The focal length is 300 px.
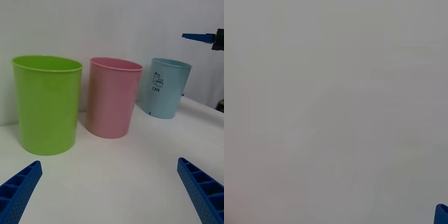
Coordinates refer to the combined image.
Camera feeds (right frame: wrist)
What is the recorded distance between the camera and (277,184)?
36.1cm

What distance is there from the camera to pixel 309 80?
0.30 m

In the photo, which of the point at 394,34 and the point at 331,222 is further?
the point at 331,222

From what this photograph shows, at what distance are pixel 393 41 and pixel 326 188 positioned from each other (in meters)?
0.17

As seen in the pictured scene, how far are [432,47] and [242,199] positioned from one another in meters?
0.30

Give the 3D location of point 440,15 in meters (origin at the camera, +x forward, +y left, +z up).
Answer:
(0.256, -0.086, 0.079)

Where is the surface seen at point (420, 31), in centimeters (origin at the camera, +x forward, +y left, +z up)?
(26.2, -7.1, 6.7)

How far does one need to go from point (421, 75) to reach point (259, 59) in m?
0.16

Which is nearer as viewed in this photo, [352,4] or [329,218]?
[352,4]

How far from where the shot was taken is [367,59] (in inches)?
11.11

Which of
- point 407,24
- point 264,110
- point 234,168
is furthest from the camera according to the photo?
point 234,168

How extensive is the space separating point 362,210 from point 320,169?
0.219ft

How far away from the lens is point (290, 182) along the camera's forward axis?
0.35m

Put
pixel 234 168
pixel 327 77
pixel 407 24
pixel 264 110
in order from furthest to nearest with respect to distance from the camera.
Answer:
pixel 234 168 → pixel 264 110 → pixel 327 77 → pixel 407 24

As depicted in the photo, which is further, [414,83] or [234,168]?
[234,168]

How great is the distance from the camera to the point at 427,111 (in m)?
0.28

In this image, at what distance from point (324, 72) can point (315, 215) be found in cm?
17.4

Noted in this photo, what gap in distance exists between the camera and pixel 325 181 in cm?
33.5

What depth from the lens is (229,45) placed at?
32.3 centimetres

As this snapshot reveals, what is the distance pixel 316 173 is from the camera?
0.34m

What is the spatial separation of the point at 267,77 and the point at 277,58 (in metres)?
0.02

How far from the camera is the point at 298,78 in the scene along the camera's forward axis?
0.31 metres

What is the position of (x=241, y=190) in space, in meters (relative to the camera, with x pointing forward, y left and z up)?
(0.384, 0.124, -0.103)
